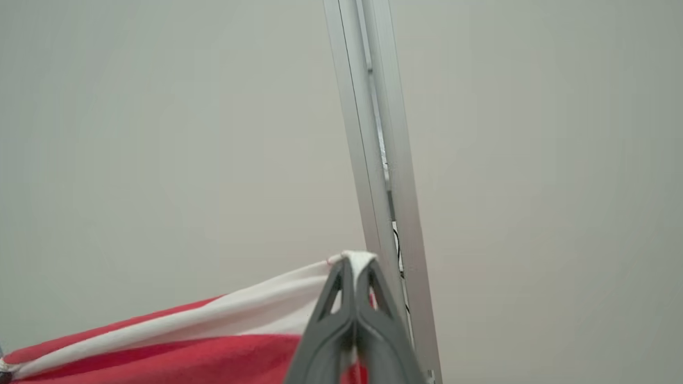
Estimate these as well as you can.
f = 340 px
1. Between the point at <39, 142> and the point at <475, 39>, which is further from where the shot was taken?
The point at <39, 142> is further.
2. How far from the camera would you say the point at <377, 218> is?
Roughly 17.4 inches from the viewpoint.
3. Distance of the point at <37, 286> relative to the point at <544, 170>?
~35.1 inches
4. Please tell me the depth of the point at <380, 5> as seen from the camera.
About 15.9 inches from the camera.
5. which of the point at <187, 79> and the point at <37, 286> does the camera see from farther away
The point at <37, 286> is further.
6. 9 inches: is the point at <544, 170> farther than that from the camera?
yes
